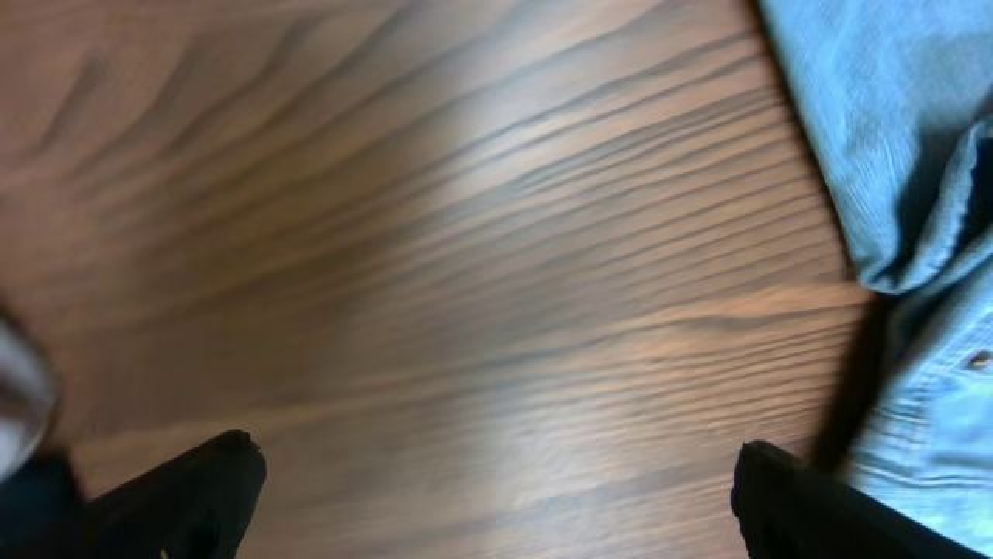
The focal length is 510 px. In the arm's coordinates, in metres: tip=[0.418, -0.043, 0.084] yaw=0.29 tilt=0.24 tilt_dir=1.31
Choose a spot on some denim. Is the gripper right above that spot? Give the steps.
Denim: at (916, 140)
Spot straight below the gripper: (464, 310)
Gap right in the picture ~ 0.171 m
Gap up in the picture ~ 0.062 m
Picture right, in the arm's axes = (cos(yaw), sin(yaw)) = (cos(0.29), sin(0.29)) = (0.958, 0.286)
Picture up, in the arm's axes = (-sin(yaw), cos(yaw)) = (-0.286, 0.958)
Move = gap right * picture right + gap up * picture up = 0.171 * (0.958, 0.286) + 0.062 * (-0.286, 0.958) = (0.146, 0.108) m
Target = tip + move = (0.418, -0.043) + (0.146, 0.108) = (0.564, 0.065) m
Distance to move = sqrt(0.146**2 + 0.108**2) = 0.182 m
Lined up (within 0.02 m)? 0.182 >= 0.02, so no
